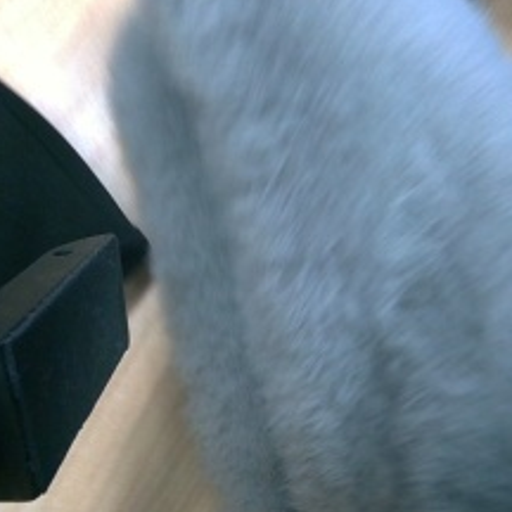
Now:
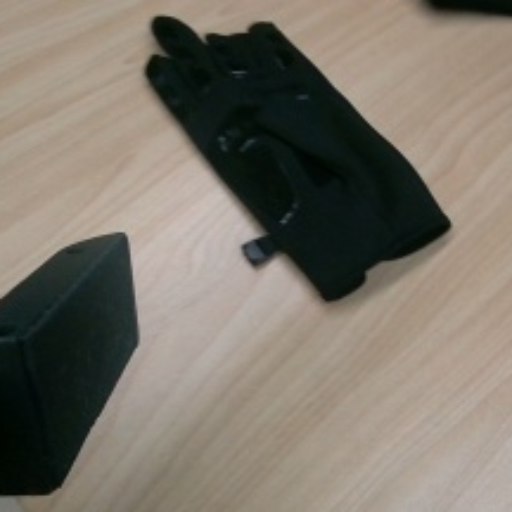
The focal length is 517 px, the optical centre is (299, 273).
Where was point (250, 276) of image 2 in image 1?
out of view
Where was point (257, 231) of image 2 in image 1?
out of view
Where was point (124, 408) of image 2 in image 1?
out of view
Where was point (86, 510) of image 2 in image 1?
out of view
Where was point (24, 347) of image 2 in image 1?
on the gripper
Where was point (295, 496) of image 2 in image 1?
out of view
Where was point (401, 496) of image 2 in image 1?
out of view
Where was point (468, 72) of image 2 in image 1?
out of view
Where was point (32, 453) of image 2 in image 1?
on the gripper
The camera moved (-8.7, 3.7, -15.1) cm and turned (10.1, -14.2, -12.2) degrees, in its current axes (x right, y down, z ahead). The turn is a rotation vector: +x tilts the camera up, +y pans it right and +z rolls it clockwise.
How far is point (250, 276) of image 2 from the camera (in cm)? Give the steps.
Match in image 1: out of view, so can't triangulate
Estimated depth ≈ 26.8 cm
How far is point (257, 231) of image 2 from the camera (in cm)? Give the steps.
Match in image 1: out of view, so can't triangulate
Estimated depth ≈ 28.0 cm
